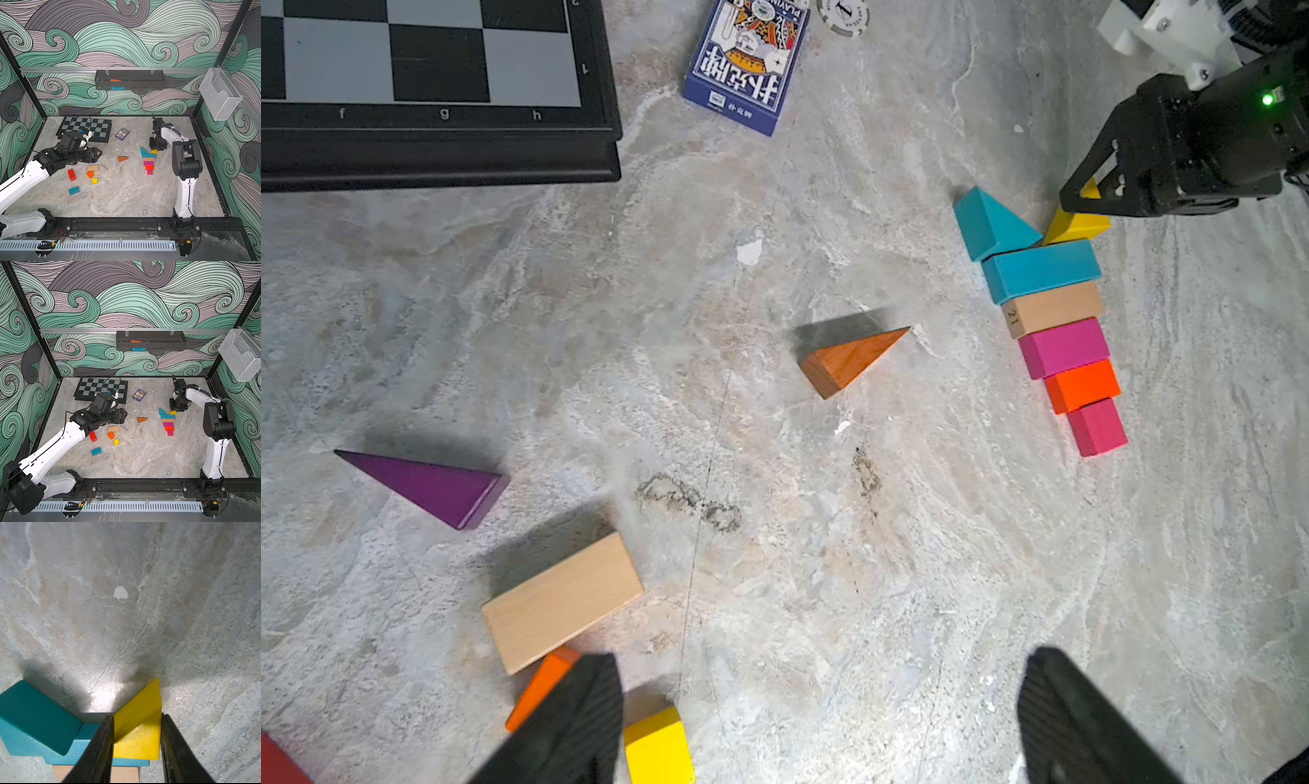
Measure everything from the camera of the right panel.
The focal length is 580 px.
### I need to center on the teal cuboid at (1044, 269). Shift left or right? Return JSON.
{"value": "right"}

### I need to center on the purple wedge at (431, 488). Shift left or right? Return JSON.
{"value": "left"}

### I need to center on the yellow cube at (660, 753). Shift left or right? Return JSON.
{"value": "left"}

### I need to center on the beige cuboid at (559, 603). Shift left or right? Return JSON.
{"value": "left"}

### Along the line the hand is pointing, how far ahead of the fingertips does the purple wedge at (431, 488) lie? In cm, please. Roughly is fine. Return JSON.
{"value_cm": 13}

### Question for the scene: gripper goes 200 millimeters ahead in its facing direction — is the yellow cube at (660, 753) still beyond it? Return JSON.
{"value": false}

